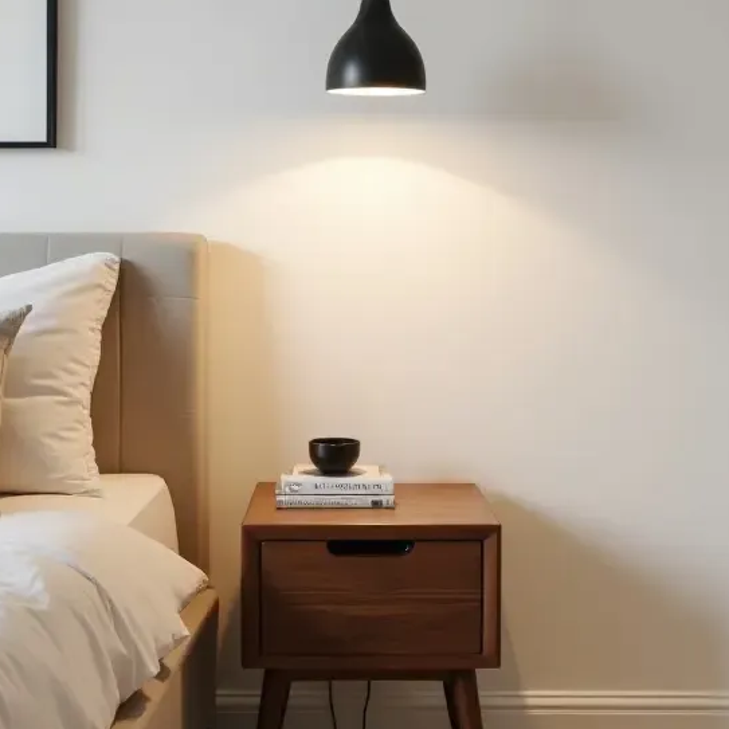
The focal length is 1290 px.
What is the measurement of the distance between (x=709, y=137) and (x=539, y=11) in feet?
1.49

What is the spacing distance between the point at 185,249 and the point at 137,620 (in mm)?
933

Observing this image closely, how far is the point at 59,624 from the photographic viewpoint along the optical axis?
1.73m

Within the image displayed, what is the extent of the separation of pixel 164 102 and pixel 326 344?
626 millimetres

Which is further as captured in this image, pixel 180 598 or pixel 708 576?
pixel 708 576

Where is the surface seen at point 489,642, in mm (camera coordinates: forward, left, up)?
(2375, -225, -497)

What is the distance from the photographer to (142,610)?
2.01 metres

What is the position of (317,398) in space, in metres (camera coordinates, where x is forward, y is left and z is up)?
(2.79, 0.10, -0.07)

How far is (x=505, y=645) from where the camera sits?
2823mm

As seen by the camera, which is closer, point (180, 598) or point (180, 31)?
point (180, 598)

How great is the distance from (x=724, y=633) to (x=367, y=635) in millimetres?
876

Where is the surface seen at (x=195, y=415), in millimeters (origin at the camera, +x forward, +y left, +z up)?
(2695, 351, -103)

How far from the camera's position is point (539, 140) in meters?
2.72

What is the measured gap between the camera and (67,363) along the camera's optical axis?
2505mm

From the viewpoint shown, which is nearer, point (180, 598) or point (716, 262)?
point (180, 598)

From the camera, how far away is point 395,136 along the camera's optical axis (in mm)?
2730

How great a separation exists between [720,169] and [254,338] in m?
1.06

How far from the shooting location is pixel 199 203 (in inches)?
108

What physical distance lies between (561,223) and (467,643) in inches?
35.8

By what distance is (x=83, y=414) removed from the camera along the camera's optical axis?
8.32 feet

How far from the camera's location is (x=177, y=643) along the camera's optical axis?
2.24 metres
